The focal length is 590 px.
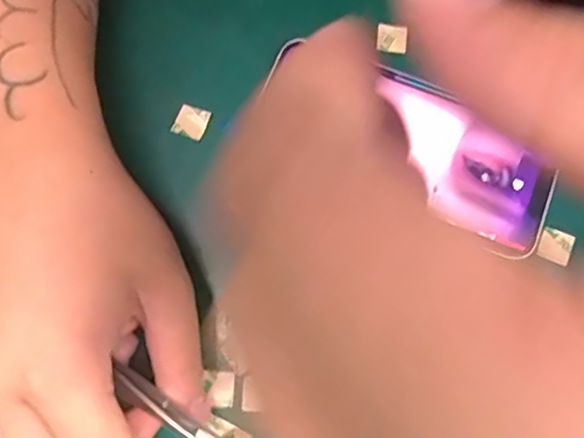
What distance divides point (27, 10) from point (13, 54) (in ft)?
0.069

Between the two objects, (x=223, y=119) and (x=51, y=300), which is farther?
(x=223, y=119)

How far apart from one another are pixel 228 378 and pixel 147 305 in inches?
2.26

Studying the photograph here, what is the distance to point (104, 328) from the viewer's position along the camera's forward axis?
209 millimetres

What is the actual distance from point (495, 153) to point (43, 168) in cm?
19.4

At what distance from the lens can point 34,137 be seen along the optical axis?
0.749 feet

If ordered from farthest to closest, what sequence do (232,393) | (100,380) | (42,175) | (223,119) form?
1. (223,119)
2. (232,393)
3. (42,175)
4. (100,380)

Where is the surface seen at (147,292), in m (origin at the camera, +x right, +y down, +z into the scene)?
(-0.054, 0.028, 0.228)

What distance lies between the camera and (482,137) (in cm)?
27.7

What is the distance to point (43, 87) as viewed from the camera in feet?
0.768

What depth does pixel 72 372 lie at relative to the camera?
0.199 m

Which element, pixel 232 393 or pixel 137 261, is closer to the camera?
pixel 137 261

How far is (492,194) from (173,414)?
16.8 cm

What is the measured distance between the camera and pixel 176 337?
0.236 m

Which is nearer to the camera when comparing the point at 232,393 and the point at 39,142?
the point at 39,142

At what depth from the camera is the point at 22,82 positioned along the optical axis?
0.233 metres

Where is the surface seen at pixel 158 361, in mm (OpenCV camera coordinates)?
(-52, 55, 235)

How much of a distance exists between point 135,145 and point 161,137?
1.3cm

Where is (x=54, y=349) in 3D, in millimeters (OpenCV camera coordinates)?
(-77, 43, 199)

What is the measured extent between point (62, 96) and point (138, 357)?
0.106m

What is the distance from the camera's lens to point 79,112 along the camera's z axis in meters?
0.237

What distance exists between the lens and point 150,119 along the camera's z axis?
29.6 centimetres

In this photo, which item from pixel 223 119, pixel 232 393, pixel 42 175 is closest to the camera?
pixel 42 175
